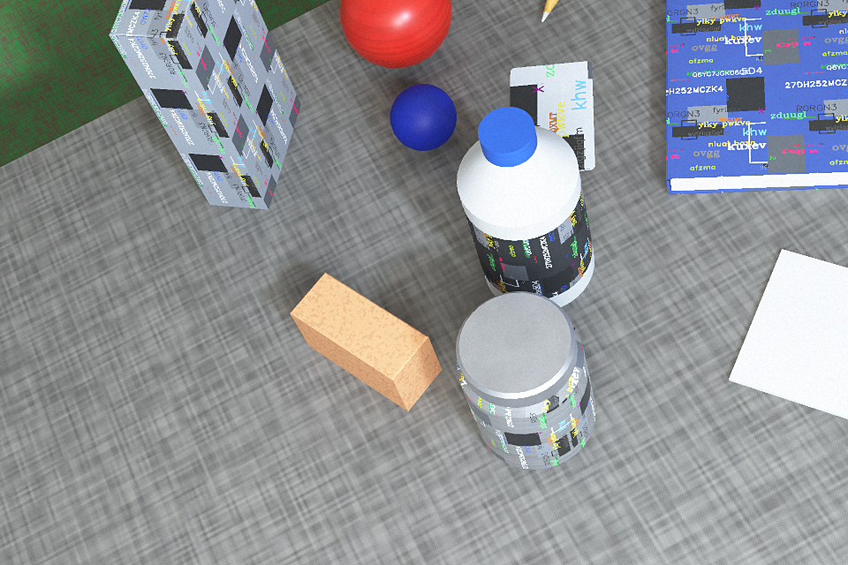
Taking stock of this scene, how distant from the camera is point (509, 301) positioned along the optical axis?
73.9 cm

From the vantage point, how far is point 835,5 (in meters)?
0.889

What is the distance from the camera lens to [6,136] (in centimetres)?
141.6

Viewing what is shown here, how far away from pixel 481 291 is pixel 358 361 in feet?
0.315

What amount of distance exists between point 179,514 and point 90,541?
2.17 inches

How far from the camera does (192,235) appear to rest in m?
0.920

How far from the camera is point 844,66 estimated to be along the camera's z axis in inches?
34.05

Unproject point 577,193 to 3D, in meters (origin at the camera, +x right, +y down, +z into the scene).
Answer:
(0.084, -0.049, 0.772)

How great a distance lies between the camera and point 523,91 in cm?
92.5

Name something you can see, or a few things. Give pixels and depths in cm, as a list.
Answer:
- box (367, 341): 80.4 cm
- jar (526, 380): 71.5 cm

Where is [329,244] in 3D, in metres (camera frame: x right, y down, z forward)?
(-0.060, -0.024, 0.895)

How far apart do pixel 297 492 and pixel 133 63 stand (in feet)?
0.861

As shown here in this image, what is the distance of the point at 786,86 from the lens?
2.840 feet

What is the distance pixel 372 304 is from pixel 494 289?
3.05 inches

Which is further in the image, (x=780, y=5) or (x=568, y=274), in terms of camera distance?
(x=780, y=5)

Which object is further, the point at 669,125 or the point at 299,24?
the point at 299,24

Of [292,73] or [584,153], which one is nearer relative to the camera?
[584,153]

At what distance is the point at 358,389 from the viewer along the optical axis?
0.840 meters
